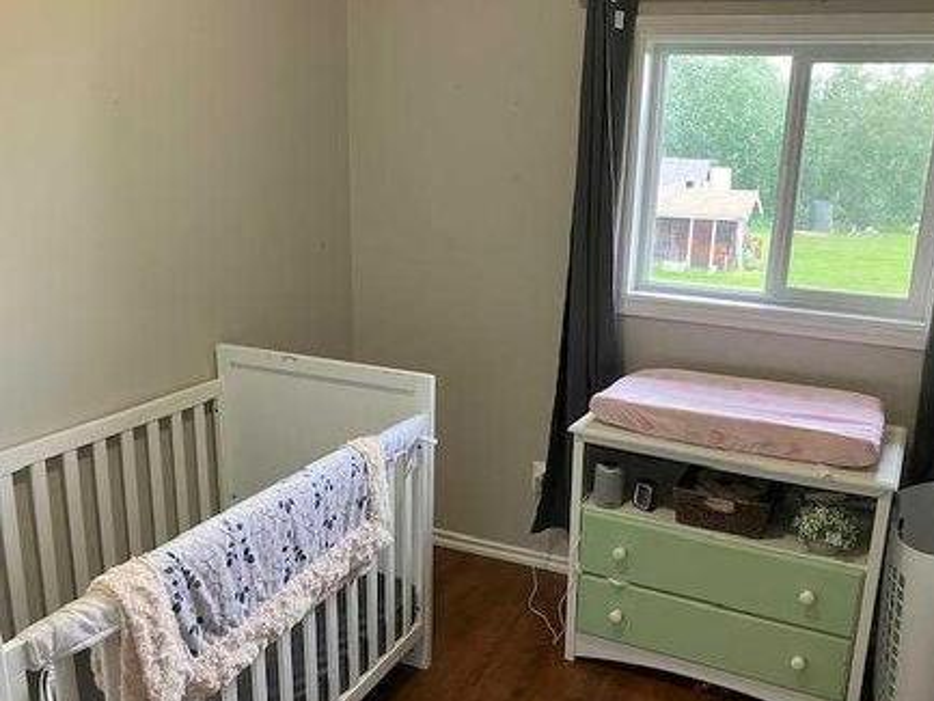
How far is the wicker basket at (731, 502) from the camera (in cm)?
219.7
